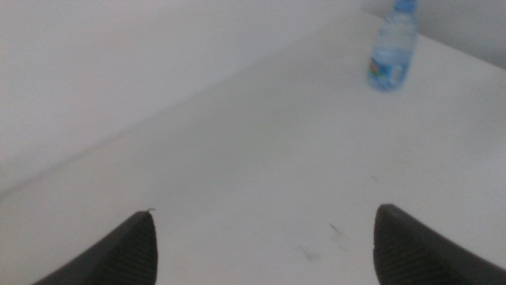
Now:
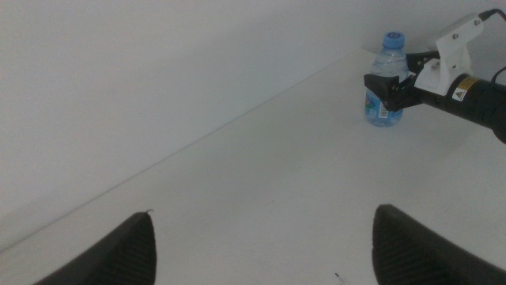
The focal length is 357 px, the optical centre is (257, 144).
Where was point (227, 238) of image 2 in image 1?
[221, 194]
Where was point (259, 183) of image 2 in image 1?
[253, 141]
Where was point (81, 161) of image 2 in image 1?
[66, 113]
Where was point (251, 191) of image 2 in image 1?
[245, 149]
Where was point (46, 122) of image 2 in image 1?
[29, 68]
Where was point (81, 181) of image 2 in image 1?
[66, 134]
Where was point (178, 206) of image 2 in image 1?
[170, 162]
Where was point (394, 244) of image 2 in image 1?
on the gripper
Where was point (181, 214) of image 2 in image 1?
[173, 170]
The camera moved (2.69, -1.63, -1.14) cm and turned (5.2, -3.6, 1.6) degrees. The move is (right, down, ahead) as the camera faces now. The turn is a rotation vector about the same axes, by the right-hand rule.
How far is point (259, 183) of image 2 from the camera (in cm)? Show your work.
Same point in image 1: (253, 141)
Lens distortion: small
Without the rotation = (253, 141) rotated by (-5.2, 3.6, -1.6) degrees = (276, 173)
Parallax in x = 276 − 259 = 17 px
Pixels from centre = 276 − 257 = 19 px
Depth = (focal length × move right − pixels from centre × move ahead) / parallax = (357 × 2.69 − 19 × (-1.14)) / 17 = (960.33 − (-21.66)) / 17 = 981.99 / 17 = 57.8 cm
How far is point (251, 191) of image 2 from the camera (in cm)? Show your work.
Same point in image 1: (245, 149)
Lens distortion: small
Without the rotation = (245, 149) rotated by (-5.2, 3.6, -1.6) degrees = (268, 182)
Parallax in x = 268 − 251 = 17 px
Pixels from centre = 268 − 257 = 11 px
Depth = (focal length × move right − pixels from centre × move ahead) / parallax = (357 × 2.69 − 11 × (-1.14)) / 17 = (960.33 − (-12.54)) / 17 = 972.87 / 17 = 57.2 cm
